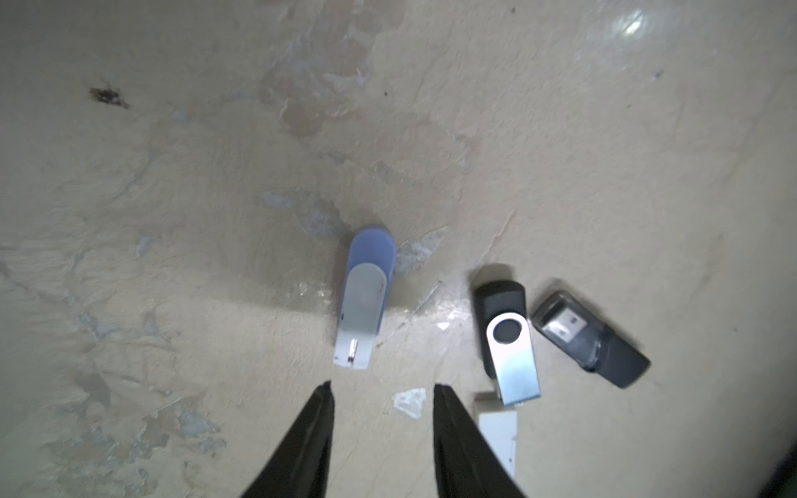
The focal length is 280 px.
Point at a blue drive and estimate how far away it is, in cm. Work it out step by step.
Location: (367, 298)
Endpoints: (350, 367), (378, 226)
Span in the image = sqrt((378 - 350)^2 + (367 - 226)^2) = 144 px
True span ≈ 6.1 cm
Distance = focal length * true span / span in the image = 280 * 6.1 / 144 = 11.9 cm
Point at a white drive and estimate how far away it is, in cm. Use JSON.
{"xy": [496, 428], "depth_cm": 13.3}
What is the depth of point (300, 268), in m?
0.117
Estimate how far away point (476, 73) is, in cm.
9.7
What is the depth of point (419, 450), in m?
0.145
